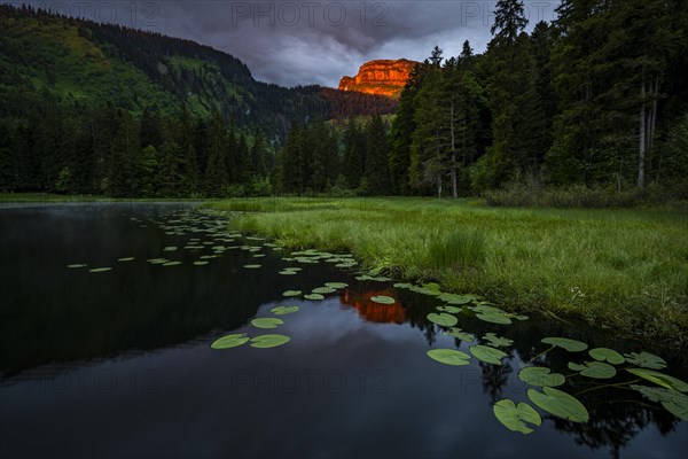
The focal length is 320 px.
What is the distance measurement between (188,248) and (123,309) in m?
4.95

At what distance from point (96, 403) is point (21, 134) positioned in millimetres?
81570

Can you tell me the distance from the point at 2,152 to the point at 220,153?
35744 millimetres

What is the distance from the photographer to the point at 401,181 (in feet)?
165

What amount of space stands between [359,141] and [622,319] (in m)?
67.0

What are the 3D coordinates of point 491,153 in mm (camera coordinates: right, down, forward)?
(13651, -7065, 30000)

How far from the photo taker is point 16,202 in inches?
1542

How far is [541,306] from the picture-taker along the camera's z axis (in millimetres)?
4199

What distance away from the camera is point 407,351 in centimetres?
335

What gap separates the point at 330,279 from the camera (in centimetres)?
612

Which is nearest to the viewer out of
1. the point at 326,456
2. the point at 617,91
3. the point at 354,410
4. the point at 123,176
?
the point at 326,456

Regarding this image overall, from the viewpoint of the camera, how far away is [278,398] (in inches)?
99.3

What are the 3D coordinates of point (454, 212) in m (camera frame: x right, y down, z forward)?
(4.91, -0.74, 14.36)

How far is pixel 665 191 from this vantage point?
15.1 metres

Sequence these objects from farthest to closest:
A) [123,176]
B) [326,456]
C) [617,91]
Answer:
[123,176]
[617,91]
[326,456]

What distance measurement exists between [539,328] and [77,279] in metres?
7.47

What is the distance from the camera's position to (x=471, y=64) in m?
46.9

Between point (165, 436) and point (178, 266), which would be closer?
point (165, 436)

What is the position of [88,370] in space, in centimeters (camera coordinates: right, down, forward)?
(-230, 127, 292)

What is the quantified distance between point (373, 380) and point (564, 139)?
26580 millimetres

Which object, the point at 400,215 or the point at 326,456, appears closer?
the point at 326,456

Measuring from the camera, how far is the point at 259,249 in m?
9.05
